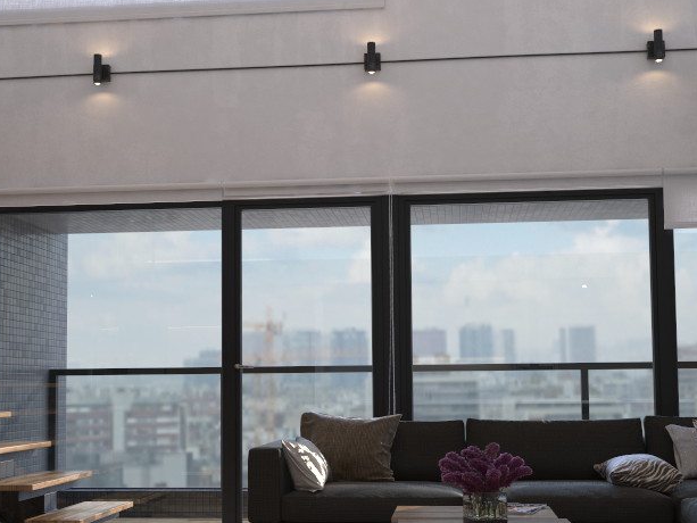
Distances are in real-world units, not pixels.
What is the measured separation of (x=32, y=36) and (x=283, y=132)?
69.4 inches

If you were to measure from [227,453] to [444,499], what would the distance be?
6.07 ft

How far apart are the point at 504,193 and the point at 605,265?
0.75 metres

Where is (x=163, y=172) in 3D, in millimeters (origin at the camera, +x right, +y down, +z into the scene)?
(-1161, -556, 6367)

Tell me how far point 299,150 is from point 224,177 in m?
0.50

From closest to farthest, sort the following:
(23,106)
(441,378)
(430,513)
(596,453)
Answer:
1. (430,513)
2. (596,453)
3. (441,378)
4. (23,106)

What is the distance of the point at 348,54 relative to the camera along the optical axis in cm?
634

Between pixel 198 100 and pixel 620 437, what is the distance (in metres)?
3.26

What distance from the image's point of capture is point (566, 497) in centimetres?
470

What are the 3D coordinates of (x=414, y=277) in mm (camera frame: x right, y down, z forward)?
(406, 103, 6205)

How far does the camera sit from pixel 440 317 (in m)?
6.16

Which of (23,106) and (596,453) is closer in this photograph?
(596,453)

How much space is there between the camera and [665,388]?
5.93m

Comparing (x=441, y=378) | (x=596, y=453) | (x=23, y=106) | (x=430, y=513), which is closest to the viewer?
(x=430, y=513)

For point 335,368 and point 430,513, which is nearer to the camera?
point 430,513

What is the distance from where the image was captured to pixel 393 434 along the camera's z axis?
5460 millimetres

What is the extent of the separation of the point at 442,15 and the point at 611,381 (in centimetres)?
246

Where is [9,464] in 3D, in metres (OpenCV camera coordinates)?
(-1.98, 1.18, 5.83)

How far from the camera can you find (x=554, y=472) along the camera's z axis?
535 cm

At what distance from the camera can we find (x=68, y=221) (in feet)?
21.2

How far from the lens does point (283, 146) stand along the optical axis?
631 centimetres

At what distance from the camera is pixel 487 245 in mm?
6179
